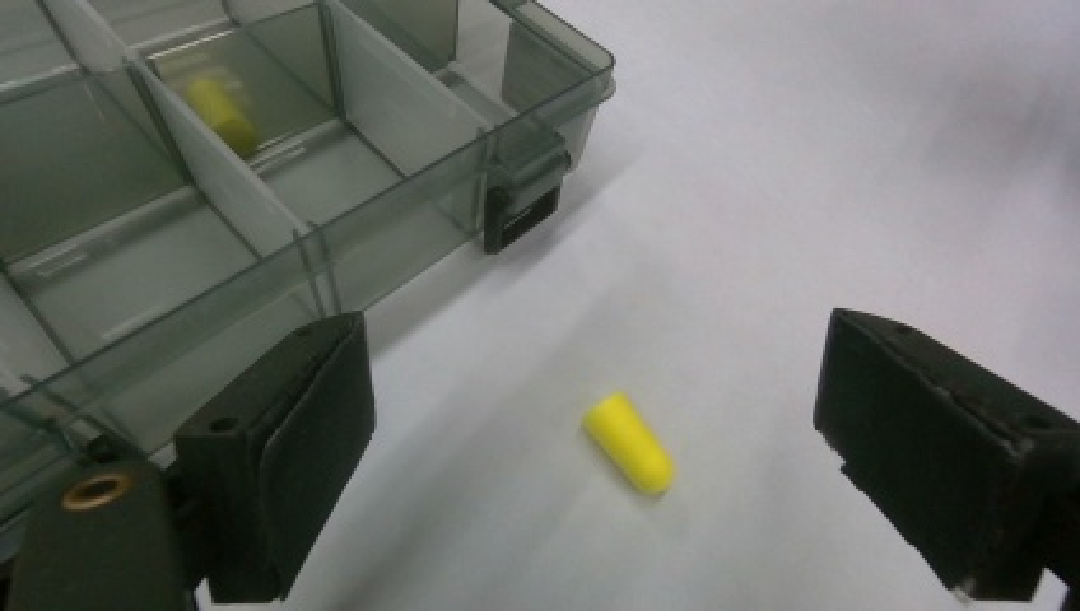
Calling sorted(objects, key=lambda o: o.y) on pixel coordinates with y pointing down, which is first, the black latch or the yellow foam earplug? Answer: the black latch
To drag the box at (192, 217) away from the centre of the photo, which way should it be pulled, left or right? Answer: left
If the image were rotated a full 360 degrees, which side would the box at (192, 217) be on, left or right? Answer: left
